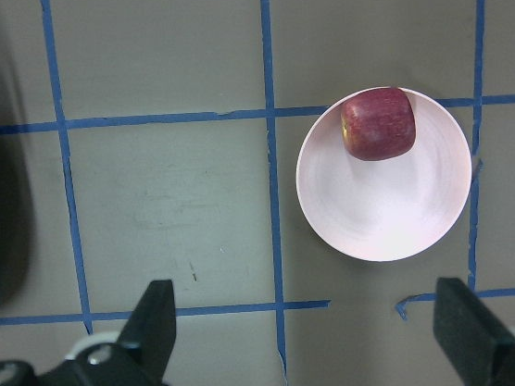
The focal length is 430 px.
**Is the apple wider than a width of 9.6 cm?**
Nope

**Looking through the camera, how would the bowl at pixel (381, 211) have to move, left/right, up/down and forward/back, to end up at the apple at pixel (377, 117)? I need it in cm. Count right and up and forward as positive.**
[-2.6, +9.8, -9.1]

